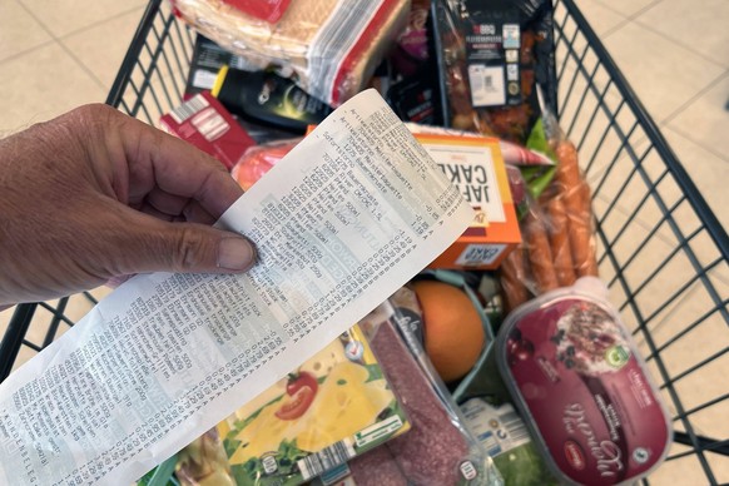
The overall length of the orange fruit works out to 0.095 m.
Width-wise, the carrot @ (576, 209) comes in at 0.025 m.
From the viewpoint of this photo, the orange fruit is 0.837 m away.
